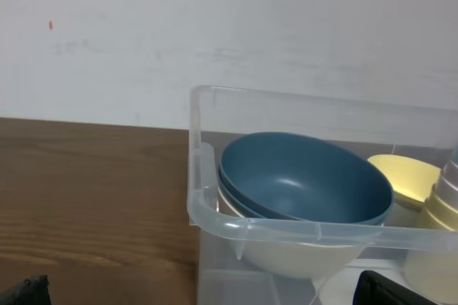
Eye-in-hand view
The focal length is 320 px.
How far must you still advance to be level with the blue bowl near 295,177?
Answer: The blue bowl near 295,177 is 26.9cm ahead.
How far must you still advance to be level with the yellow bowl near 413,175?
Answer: The yellow bowl near 413,175 is 30.1cm ahead.
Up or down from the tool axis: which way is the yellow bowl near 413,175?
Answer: Move the gripper down.
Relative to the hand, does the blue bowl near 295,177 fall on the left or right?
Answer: Looks like right.
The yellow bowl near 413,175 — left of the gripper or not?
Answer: No
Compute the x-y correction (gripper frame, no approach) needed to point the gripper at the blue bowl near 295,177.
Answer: Move the gripper 11.9cm right and 9.5cm down.
